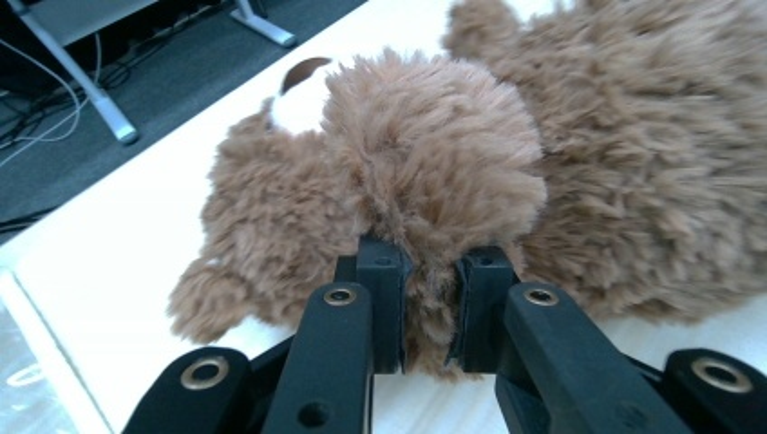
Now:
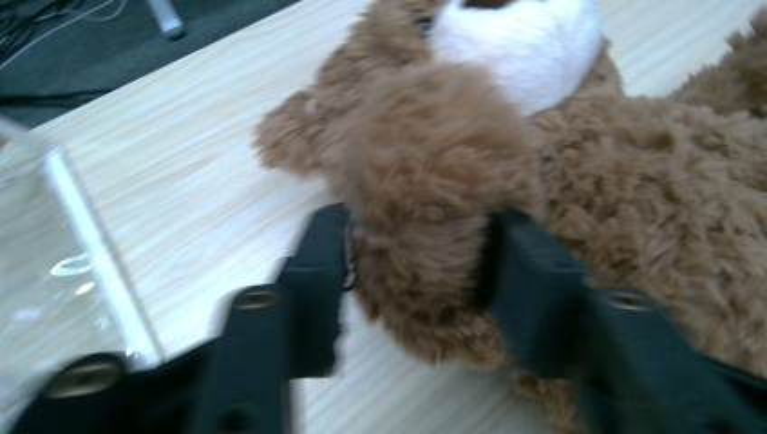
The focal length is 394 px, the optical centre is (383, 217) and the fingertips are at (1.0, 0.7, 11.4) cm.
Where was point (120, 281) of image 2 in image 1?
[75, 379]
